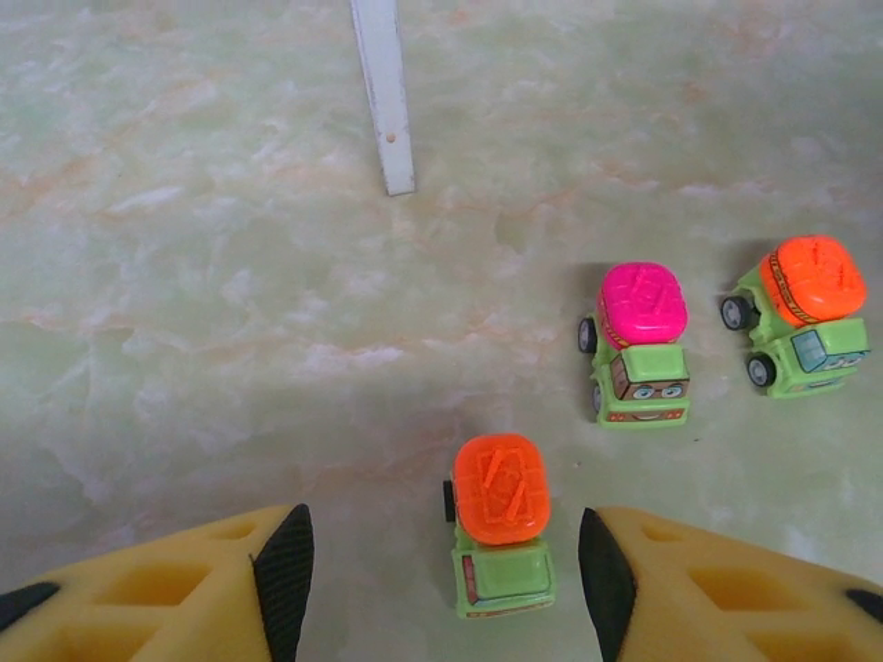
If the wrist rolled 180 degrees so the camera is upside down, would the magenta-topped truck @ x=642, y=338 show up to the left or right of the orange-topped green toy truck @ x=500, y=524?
left
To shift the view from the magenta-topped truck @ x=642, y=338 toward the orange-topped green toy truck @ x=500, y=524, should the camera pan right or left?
left
